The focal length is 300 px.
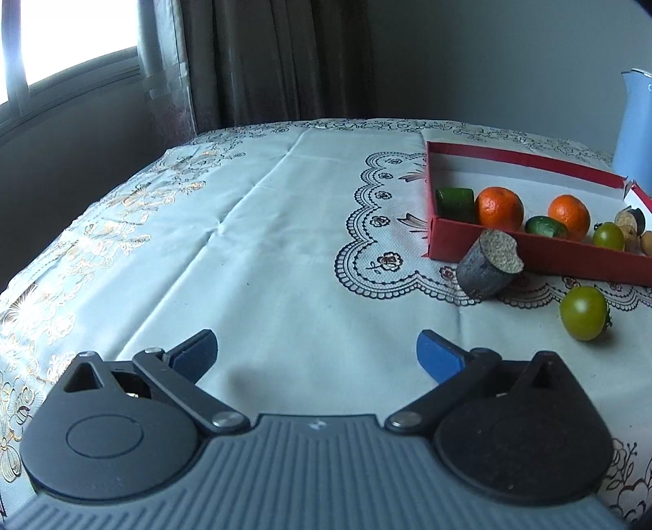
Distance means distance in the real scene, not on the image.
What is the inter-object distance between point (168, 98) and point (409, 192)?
658mm

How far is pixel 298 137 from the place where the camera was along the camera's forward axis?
18.83 inches

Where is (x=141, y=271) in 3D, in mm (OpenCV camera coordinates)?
(-151, 10, 230)

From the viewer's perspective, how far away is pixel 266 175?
358 millimetres

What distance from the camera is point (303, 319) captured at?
7.03 inches

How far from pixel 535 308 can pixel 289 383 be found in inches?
6.34

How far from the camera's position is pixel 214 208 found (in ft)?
0.995

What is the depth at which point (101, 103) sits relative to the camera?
0.565 meters

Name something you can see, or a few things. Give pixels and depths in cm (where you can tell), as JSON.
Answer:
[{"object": "curtain", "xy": [265, 61], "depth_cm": 70.8}, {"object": "green tomato", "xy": [583, 313]}, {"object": "blue electric kettle", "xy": [635, 130]}, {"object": "embroidered pale cloth", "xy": [265, 228], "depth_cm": 26.1}, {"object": "shallow red box", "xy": [530, 246], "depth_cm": 17.0}]

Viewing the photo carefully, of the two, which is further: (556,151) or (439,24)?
(439,24)

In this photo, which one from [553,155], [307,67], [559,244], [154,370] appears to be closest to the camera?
[154,370]

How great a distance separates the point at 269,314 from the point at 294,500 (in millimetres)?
146

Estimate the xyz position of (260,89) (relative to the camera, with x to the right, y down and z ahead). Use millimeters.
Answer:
(-157, -465, 733)

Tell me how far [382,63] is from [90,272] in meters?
1.274

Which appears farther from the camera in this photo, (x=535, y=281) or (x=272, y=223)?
(x=272, y=223)

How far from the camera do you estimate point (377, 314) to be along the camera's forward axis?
17.6 cm

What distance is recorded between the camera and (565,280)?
173 mm

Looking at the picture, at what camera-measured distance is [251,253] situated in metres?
0.235
